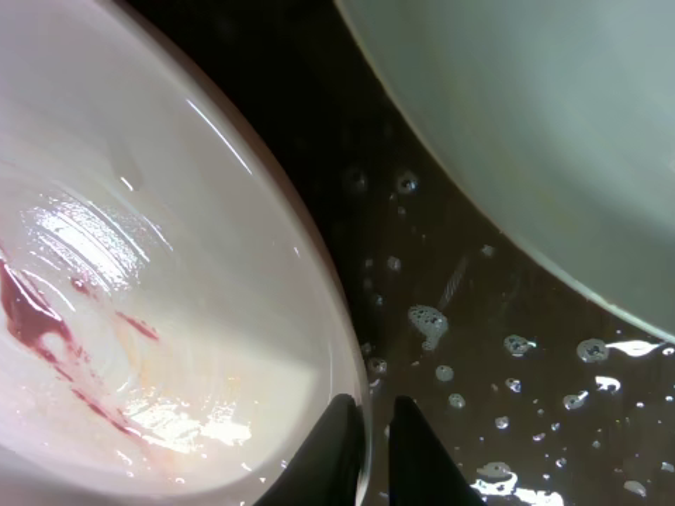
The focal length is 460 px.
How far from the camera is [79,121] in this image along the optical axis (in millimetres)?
91

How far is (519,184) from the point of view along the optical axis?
0.246 ft

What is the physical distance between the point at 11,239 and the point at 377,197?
0.285 ft

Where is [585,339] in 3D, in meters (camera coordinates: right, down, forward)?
(0.051, 0.018, 0.089)

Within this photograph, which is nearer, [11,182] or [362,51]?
[362,51]

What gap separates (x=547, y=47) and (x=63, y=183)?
0.096 metres

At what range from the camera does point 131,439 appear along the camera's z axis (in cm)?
13.5

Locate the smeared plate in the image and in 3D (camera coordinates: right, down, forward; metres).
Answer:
(93, 253), at (-0.055, 0.000, 0.107)

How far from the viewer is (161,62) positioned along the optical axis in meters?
0.082

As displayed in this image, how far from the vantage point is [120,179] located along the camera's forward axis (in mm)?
95

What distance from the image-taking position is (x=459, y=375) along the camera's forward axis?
0.333ft

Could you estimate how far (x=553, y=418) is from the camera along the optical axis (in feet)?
0.329

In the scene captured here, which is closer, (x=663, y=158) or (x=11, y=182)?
(x=663, y=158)

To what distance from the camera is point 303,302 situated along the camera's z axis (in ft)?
0.324

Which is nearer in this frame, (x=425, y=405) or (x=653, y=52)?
(x=653, y=52)

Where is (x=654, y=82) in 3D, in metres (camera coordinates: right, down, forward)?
(0.046, -0.025, 0.063)

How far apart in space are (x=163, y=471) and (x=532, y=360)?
0.110 metres

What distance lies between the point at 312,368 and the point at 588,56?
8.2 centimetres
